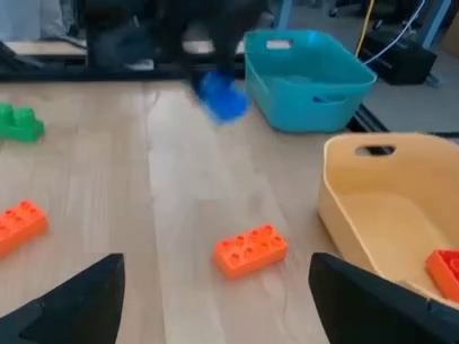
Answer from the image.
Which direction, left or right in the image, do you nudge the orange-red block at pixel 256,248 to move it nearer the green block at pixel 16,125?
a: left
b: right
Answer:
a
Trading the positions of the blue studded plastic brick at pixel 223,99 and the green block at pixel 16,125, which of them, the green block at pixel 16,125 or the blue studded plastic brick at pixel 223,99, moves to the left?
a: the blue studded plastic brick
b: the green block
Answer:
a
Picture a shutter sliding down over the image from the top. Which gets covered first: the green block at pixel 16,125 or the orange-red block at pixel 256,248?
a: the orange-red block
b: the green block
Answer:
b
